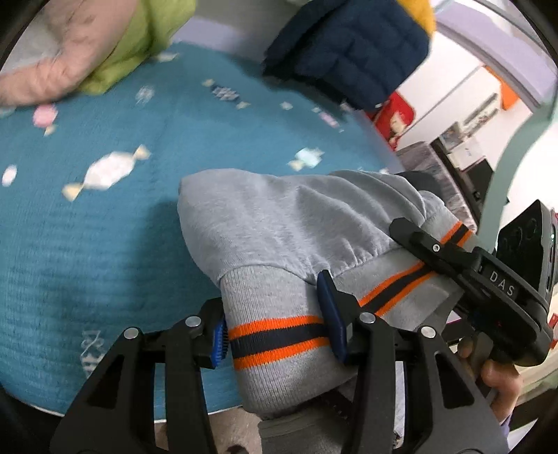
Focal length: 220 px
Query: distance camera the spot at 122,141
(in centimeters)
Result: 30.2 cm
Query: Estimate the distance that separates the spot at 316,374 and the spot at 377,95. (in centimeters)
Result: 106.1 cm
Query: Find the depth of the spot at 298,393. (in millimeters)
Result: 65 mm
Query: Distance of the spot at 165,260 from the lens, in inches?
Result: 10.4 in
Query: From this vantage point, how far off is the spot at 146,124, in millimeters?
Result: 351 mm
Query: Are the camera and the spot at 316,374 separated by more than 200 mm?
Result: no
